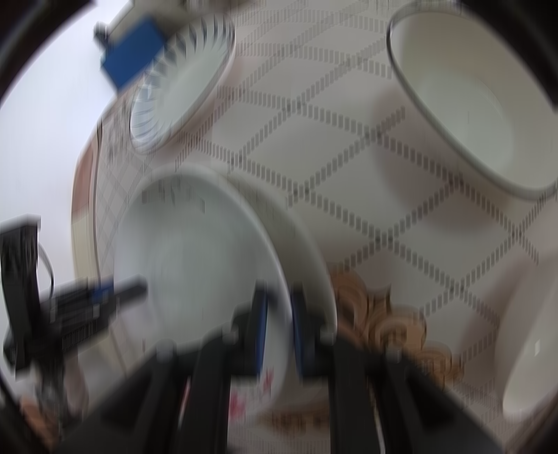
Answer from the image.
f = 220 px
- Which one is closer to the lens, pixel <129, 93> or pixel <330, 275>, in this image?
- pixel <330, 275>
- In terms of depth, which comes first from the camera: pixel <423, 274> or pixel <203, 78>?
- pixel <423, 274>
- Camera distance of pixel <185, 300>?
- approx. 6.2in
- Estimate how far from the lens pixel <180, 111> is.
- approx. 7.6in
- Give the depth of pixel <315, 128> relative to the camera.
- approx. 5.2in
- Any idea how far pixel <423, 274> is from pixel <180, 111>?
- approx. 10.6in
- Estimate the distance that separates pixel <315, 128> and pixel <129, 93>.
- approx. 15.5in
